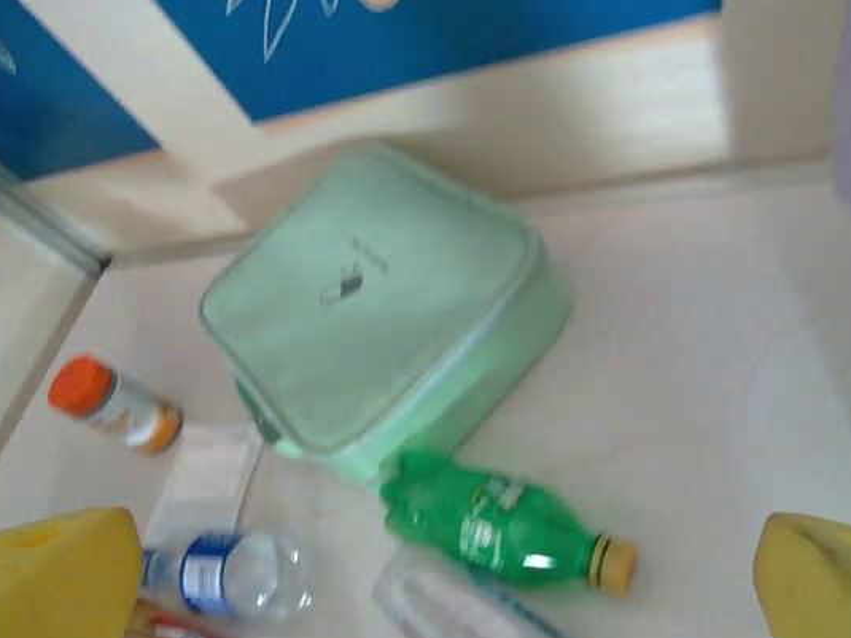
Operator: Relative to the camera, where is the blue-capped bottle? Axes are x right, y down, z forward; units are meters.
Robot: (-0.132, 0.174, 0.418)
